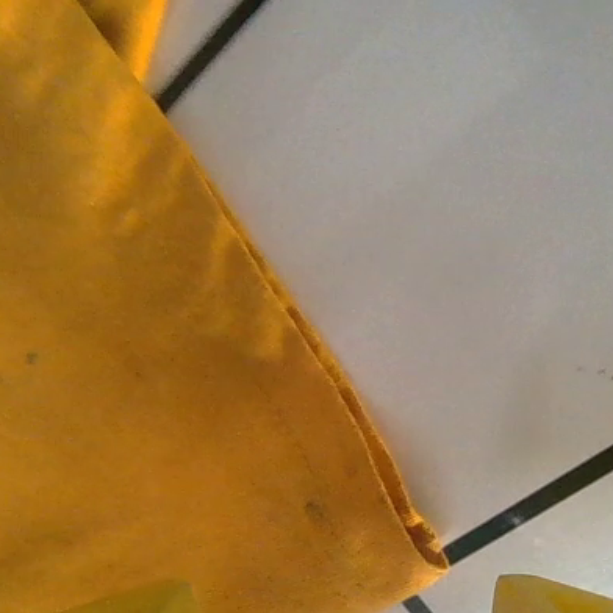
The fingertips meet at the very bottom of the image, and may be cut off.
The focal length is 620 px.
if the hand moves 7 centimetres straight ahead, does it still fall short of the cloth at (x=88, y=405)
Reply YES or NO.
=> NO
Would you say the cloth at (x=88, y=405) is left or right of the gripper?
=> left
